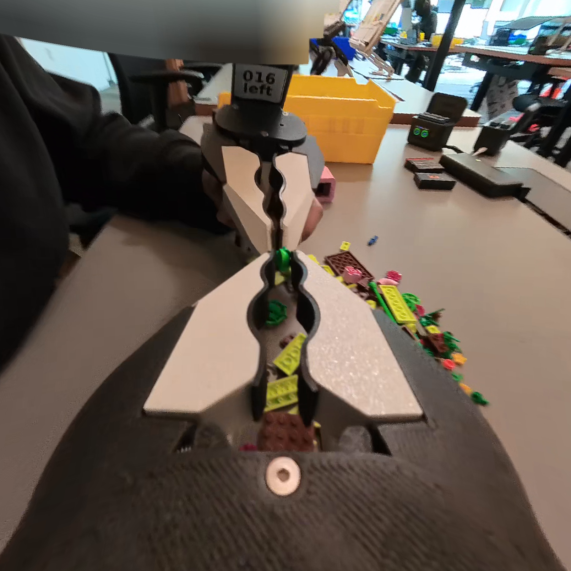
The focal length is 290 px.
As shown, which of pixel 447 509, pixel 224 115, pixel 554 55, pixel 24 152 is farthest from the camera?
pixel 554 55

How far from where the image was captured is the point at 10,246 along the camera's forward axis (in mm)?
219

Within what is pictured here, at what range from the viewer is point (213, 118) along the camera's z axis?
0.713 ft

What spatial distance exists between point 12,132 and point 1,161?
0.114 ft

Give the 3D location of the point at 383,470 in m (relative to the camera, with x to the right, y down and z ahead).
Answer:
(0.017, 0.033, 0.052)

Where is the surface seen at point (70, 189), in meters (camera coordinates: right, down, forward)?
(-0.265, -0.118, 0.348)

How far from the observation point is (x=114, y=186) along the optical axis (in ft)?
1.103

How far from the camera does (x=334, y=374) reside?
0.073 meters

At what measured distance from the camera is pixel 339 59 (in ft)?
3.311

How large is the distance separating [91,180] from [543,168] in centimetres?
75.7

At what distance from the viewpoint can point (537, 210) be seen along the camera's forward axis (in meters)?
0.424

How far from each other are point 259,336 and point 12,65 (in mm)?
321

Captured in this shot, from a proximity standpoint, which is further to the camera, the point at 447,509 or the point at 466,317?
the point at 466,317

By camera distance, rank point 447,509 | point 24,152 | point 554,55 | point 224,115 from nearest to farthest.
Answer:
point 447,509, point 224,115, point 24,152, point 554,55

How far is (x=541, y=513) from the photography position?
0.161 meters

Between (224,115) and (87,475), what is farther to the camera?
(224,115)

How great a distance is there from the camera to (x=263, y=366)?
7.6 cm

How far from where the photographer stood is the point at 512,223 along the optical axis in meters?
0.388

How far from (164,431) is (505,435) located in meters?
0.223

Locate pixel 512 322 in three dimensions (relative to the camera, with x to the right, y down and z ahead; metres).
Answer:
(0.205, 0.033, 0.260)

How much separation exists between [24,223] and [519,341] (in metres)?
0.424

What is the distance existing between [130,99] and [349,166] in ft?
3.186
